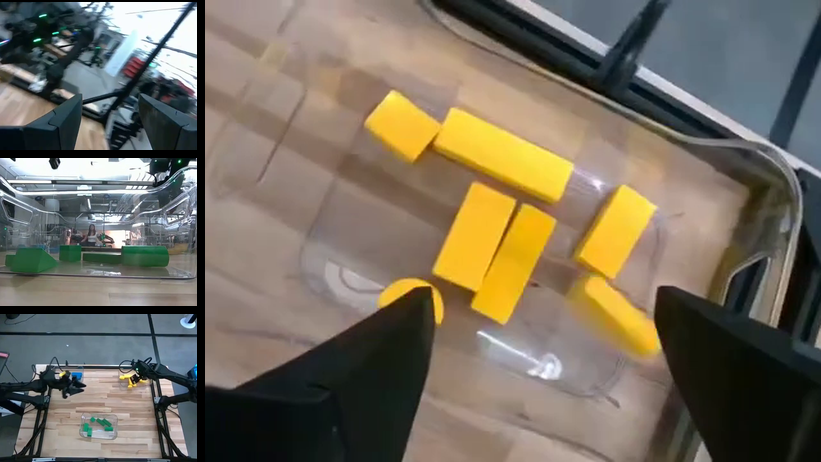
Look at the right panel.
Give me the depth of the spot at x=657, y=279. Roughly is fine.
12 inches

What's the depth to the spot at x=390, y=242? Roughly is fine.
11 inches

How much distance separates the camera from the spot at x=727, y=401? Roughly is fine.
3 inches

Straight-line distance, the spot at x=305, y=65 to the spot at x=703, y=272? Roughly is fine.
12 inches

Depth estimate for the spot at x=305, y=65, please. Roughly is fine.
11 inches

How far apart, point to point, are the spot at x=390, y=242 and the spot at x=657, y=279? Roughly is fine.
7 inches

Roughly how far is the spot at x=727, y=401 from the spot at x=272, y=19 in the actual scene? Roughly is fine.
13 inches

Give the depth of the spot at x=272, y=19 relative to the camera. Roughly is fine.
11 inches

